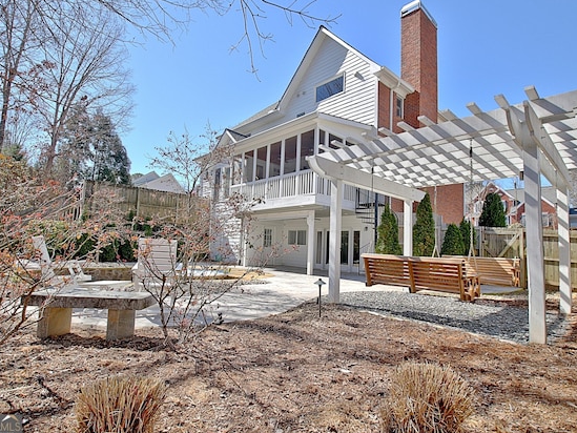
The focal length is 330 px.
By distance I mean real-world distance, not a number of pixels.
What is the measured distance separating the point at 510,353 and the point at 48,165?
41.8 ft

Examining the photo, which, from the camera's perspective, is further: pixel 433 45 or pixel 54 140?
pixel 433 45

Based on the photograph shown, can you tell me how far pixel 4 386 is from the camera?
2.14m

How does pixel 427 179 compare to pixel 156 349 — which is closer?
pixel 156 349

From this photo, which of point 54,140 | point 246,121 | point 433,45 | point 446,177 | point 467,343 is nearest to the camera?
point 467,343

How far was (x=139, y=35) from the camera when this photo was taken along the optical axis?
278cm

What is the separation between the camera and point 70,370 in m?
2.45

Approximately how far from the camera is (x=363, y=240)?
1166cm

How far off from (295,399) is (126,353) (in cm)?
160

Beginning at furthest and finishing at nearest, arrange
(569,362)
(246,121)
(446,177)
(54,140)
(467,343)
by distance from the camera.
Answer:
(246,121), (54,140), (446,177), (467,343), (569,362)

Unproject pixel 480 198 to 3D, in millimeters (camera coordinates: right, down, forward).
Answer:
(11685, -1111, 20101)

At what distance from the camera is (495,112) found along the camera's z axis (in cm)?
383

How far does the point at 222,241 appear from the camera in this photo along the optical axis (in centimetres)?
1496

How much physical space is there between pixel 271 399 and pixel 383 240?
8561 mm

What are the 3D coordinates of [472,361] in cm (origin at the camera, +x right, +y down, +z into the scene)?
(162, 127, 291)

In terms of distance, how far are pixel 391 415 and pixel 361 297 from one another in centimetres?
473

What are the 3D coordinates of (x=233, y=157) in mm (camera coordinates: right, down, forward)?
(-2213, -2407, 13597)

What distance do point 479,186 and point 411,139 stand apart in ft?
68.4

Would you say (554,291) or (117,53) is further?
(117,53)

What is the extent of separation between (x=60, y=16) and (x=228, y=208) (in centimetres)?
620

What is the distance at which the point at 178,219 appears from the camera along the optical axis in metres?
5.07

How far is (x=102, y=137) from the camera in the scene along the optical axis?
641 inches

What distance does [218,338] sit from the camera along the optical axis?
334cm
